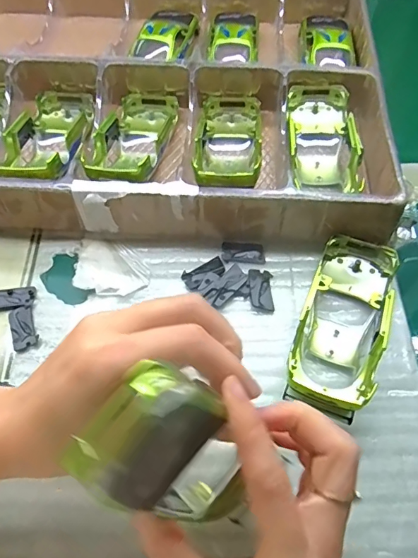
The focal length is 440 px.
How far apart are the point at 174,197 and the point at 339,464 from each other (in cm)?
20.4

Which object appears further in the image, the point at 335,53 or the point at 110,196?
the point at 335,53

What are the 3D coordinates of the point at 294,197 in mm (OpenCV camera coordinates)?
(61, -58, 312)

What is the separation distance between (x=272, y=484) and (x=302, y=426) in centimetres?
3.1

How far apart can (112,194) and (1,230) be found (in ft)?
0.376

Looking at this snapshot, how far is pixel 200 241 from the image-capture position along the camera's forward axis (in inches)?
13.79

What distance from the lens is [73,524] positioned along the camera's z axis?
0.250 metres

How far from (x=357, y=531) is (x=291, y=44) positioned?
474 mm

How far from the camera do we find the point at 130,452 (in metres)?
0.146

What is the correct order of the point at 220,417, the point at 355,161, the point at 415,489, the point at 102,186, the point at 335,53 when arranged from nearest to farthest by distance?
the point at 220,417
the point at 415,489
the point at 102,186
the point at 355,161
the point at 335,53

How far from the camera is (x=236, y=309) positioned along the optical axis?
32.0cm

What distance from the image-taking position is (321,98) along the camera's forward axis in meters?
0.399

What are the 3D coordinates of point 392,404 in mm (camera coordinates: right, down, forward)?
(118, 81, 284)

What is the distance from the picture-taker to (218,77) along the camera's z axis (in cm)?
39.9

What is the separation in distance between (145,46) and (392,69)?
0.379 meters

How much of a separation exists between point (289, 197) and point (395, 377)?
142 mm

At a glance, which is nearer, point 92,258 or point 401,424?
point 401,424

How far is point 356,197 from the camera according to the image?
0.310m

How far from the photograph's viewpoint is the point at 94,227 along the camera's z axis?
1.110 ft

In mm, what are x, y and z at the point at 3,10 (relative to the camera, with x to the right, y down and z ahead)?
(-233, -304, 498)

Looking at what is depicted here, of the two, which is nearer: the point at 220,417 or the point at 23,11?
the point at 220,417

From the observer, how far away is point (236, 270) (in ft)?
1.089

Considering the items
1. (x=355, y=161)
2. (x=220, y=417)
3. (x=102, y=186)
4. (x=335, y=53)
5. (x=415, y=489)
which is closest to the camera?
(x=220, y=417)
